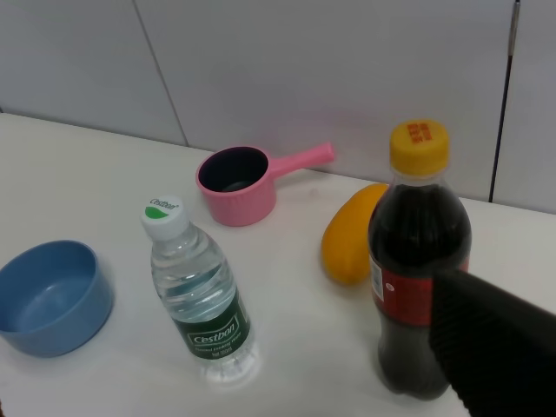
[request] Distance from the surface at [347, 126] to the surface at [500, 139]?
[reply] 14.9 centimeters
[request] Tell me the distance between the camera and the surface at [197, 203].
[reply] 62.9 centimeters
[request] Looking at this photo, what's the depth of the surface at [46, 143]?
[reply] 77.1 centimeters
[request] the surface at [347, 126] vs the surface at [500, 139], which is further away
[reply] The surface at [347, 126]
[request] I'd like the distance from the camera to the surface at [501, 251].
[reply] 50.0 centimeters
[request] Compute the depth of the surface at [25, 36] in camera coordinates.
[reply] 70.0 centimeters
